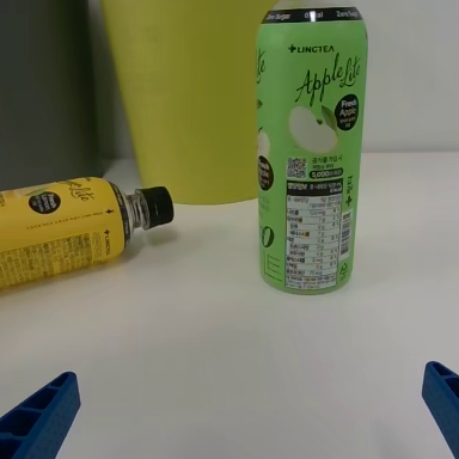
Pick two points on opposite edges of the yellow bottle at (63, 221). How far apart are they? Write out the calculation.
Actual size ≈ 6.4 cm
Edge pixels: (55, 181), (74, 272)
Apparent size = √((74 - 55)² + (272 - 181)²) = 93 px
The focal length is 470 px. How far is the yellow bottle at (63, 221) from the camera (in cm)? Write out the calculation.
Distance from the camera = focal length × actual size / apparent size = 470 × 6.4 / 93 = 32.3 cm
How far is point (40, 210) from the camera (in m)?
0.306
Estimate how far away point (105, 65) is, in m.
0.548
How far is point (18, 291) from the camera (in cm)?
32.1
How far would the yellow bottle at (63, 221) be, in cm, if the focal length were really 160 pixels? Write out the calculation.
Distance from the camera = focal length × actual size / apparent size = 160 × 6.4 / 93 = 11.0 cm
